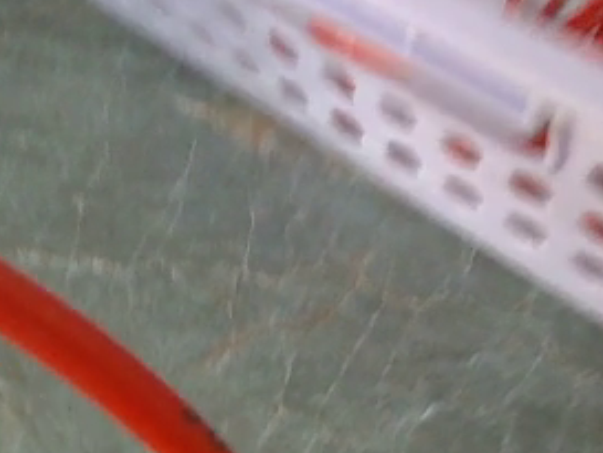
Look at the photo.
Depth comparison of the spot at pixel (416,440) and the spot at pixel (186,241): the farther is the spot at pixel (186,241).
The spot at pixel (436,160) sits 6.6in from the camera.
The spot at pixel (314,173) lies at roughly 8.2in from the camera.
In this image, the depth of the spot at pixel (191,301) is roughly 7.7in.
The segment joining the spot at pixel (186,241) and the spot at pixel (314,173) has a length of 1.3in.
The distance from the spot at pixel (436,160) to the spot at pixel (398,264) is 1.3in.
The spot at pixel (398,264) has a depth from the camera of 7.5in.
